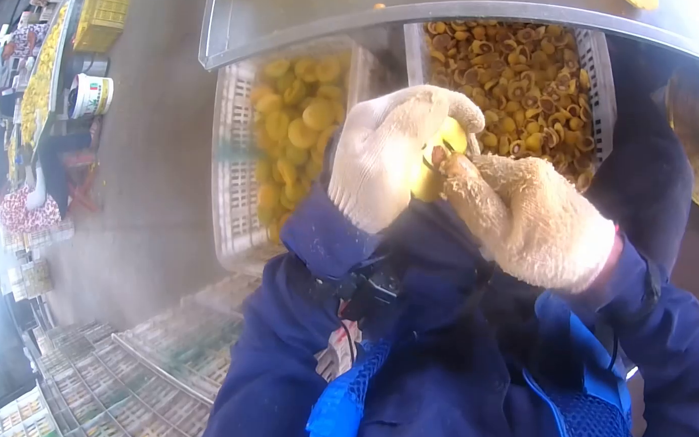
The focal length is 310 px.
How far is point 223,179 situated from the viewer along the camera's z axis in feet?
2.342

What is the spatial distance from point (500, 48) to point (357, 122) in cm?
50.2

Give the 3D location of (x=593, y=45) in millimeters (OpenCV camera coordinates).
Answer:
(407, -316, 353)

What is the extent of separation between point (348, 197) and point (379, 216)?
0.026 m

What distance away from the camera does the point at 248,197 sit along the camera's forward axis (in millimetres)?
814

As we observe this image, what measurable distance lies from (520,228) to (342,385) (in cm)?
18.3

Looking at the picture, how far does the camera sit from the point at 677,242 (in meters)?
0.235

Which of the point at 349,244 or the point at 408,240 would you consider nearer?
the point at 349,244

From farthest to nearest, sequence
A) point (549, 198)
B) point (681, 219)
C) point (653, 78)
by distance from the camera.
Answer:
1. point (653, 78)
2. point (681, 219)
3. point (549, 198)

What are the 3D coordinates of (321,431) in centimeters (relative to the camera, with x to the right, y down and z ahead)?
(-2.5, 14.8, 18.2)

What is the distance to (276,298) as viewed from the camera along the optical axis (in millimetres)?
278

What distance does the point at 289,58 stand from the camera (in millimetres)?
676

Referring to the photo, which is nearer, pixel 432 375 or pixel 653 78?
pixel 432 375

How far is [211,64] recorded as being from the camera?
1.415 feet

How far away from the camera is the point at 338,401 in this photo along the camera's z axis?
8.31 inches

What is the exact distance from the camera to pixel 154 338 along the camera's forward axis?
1.938 feet

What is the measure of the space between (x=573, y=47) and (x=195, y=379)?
96.6 cm

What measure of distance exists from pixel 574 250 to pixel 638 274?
63mm

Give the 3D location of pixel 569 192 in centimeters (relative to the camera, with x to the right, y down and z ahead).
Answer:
(14.8, -2.0, 17.3)

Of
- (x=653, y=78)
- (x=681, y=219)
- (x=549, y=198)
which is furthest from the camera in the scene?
(x=653, y=78)

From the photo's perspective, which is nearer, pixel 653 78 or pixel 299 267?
pixel 299 267

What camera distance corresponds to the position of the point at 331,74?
2.138ft

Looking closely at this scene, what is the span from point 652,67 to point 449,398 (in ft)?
3.024
